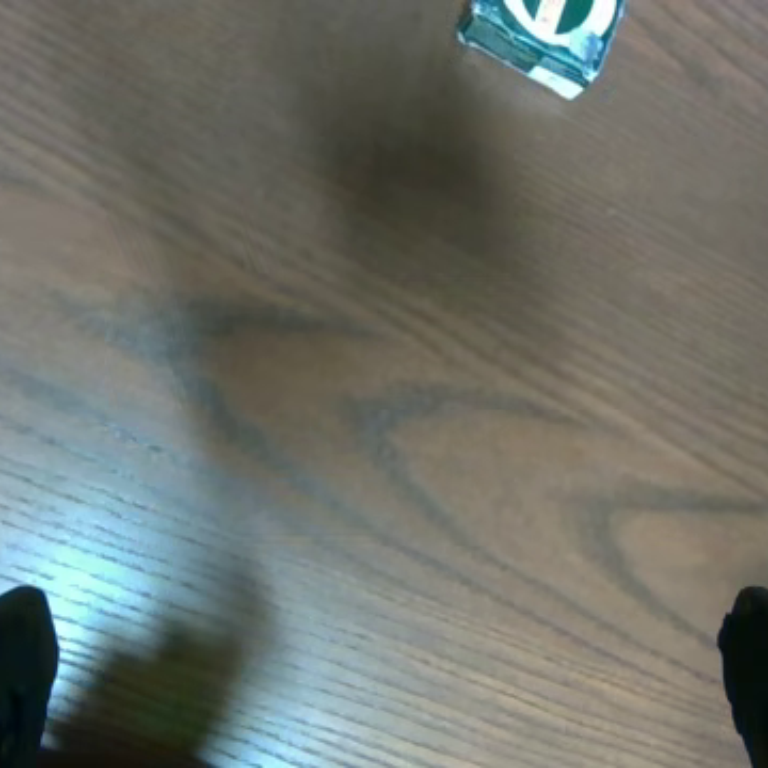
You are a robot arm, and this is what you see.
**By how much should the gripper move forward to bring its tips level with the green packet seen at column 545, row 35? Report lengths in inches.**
10.1

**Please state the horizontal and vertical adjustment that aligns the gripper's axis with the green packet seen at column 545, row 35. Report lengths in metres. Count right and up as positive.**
(0.069, 0.077)

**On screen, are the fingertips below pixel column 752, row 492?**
yes

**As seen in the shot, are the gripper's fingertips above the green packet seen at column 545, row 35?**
no

